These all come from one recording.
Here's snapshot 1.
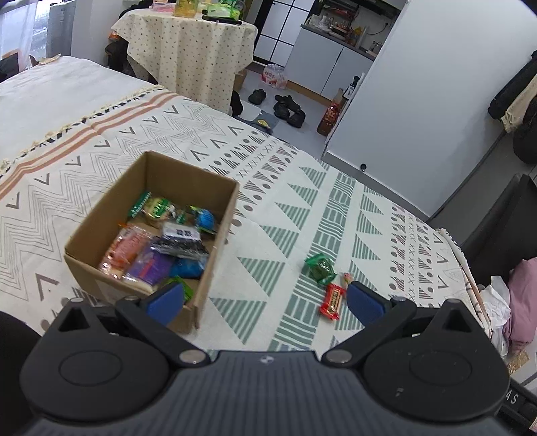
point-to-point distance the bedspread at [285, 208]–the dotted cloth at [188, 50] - 0.685 m.
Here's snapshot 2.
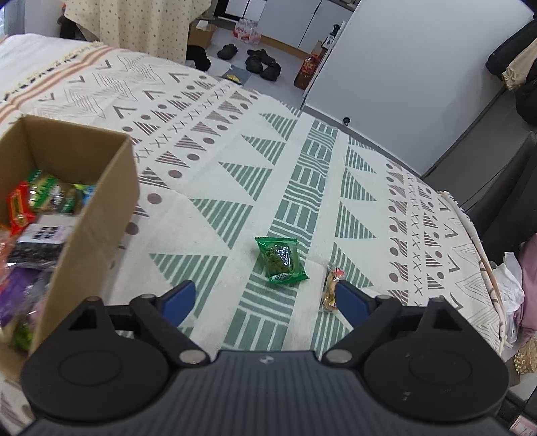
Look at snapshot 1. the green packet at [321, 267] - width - 0.038 m.
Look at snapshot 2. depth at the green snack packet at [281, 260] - 0.247 m.
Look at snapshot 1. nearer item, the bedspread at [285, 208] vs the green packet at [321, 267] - The green packet.
